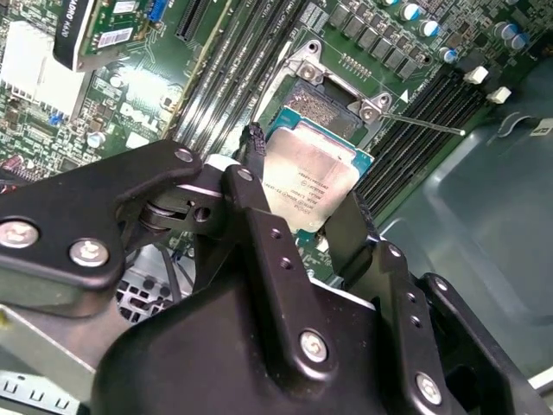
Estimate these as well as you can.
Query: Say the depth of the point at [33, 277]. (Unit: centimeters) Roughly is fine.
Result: 6
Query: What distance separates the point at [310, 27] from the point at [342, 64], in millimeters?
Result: 29
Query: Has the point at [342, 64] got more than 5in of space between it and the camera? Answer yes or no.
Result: yes
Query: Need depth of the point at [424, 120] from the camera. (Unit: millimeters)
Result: 221
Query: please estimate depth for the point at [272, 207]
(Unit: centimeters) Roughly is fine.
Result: 16
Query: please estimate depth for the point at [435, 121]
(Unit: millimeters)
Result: 224
